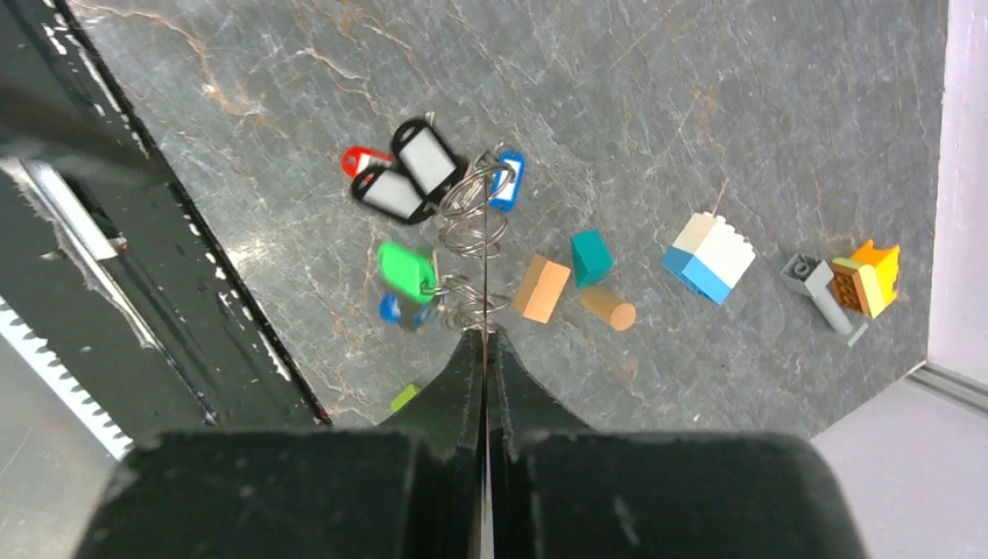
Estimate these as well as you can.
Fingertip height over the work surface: 9.3 inches
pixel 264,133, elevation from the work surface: 0.0 inches
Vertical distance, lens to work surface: 14.4 inches
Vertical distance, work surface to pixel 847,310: 0.6 inches
